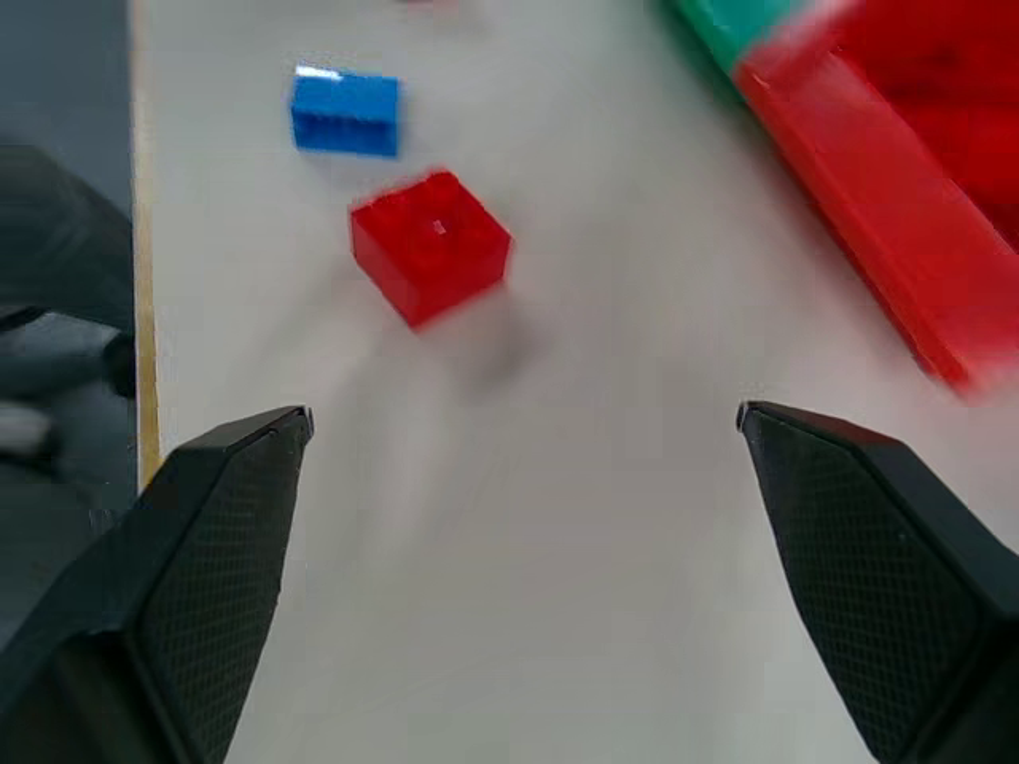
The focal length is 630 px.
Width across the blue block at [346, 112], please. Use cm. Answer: Approximately 3.4 cm.
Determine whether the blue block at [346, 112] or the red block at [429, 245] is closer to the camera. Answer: The red block.
